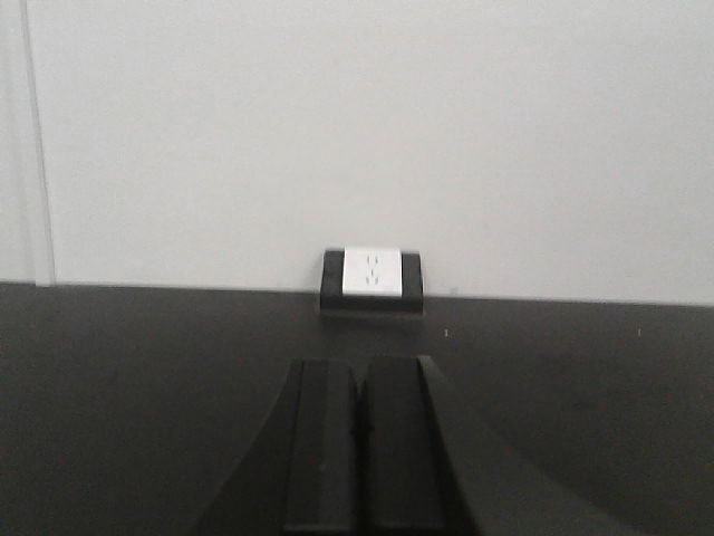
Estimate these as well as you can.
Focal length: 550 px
Measured from the camera, the closer of pixel x=321, y=48 and pixel x=50, y=460 is pixel x=50, y=460.
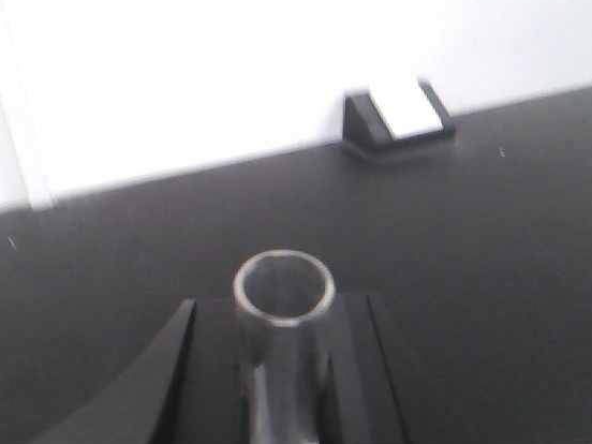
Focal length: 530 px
Measured from the camera, the closer of pixel x=167, y=151 and pixel x=188, y=360 is pixel x=188, y=360.
